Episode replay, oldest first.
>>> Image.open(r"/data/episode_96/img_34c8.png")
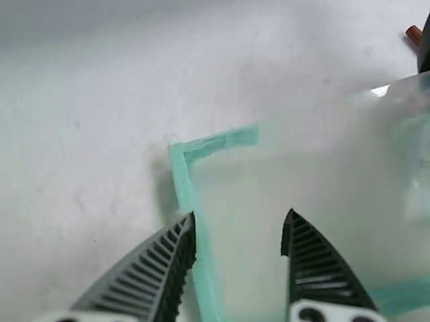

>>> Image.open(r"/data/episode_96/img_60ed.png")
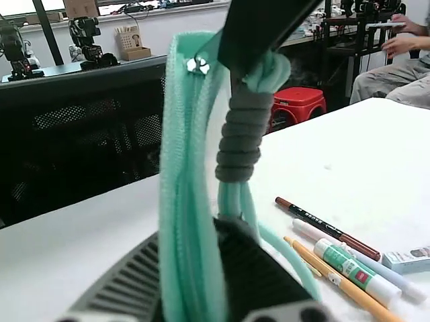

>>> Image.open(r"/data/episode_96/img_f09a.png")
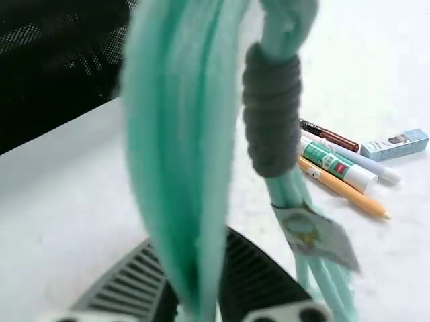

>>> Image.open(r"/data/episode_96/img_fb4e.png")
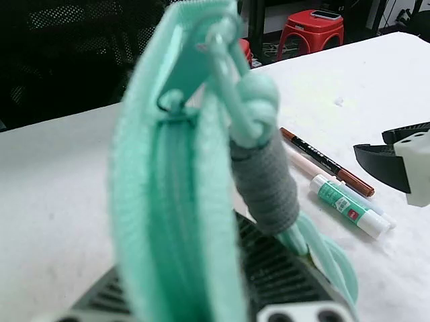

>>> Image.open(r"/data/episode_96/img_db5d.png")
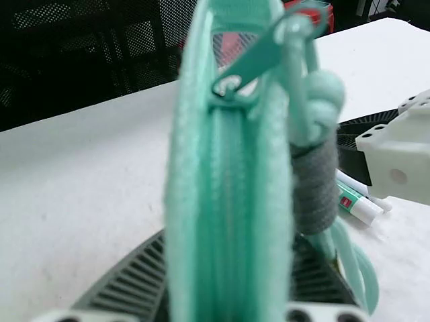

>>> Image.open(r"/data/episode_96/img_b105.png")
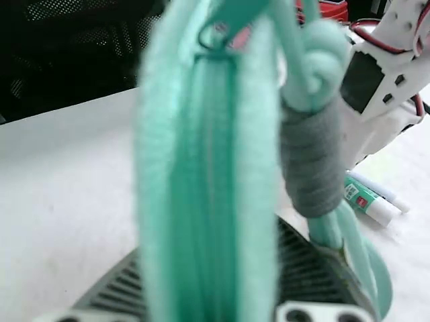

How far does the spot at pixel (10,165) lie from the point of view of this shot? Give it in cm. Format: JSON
{"estimate_cm": 42.0}
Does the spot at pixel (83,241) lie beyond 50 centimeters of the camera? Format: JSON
{"estimate": false}
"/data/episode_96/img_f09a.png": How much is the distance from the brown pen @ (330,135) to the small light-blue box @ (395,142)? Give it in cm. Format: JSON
{"estimate_cm": 5.9}
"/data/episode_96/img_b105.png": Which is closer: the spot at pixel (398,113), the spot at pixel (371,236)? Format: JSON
{"estimate": "spot at pixel (398,113)"}
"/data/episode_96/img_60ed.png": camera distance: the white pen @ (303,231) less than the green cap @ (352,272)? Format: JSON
{"estimate": false}
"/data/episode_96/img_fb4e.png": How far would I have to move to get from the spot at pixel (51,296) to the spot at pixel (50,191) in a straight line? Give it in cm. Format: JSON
{"estimate_cm": 13.7}
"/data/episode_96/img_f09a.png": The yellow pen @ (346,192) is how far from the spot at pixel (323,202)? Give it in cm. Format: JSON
{"estimate_cm": 2.2}
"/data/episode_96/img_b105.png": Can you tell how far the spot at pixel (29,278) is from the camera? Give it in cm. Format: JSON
{"estimate_cm": 30.3}
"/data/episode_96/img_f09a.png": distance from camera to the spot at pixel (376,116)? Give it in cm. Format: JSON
{"estimate_cm": 33.7}
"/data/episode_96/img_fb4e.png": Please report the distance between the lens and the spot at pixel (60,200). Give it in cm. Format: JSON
{"estimate_cm": 35.1}
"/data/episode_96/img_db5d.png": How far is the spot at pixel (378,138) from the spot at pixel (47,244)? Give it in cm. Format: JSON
{"estimate_cm": 34.2}
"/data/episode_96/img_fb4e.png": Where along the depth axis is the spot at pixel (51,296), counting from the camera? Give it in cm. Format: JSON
{"estimate_cm": 26.9}
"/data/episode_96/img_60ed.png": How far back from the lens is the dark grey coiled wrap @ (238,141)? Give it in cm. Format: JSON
{"estimate_cm": 11.7}
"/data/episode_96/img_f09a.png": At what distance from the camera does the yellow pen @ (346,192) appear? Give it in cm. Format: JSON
{"estimate_cm": 27.7}
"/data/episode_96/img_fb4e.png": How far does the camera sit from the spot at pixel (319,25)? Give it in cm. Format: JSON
{"estimate_cm": 172.2}
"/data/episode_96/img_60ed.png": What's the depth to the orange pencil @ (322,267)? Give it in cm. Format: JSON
{"estimate_cm": 30.8}
